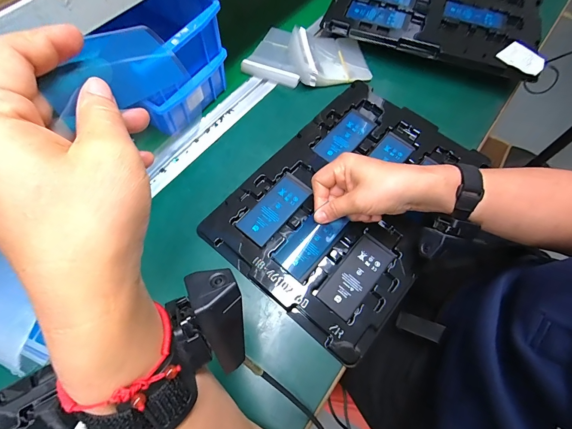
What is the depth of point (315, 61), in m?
0.467
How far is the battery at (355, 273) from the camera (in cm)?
35.4
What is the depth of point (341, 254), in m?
0.392
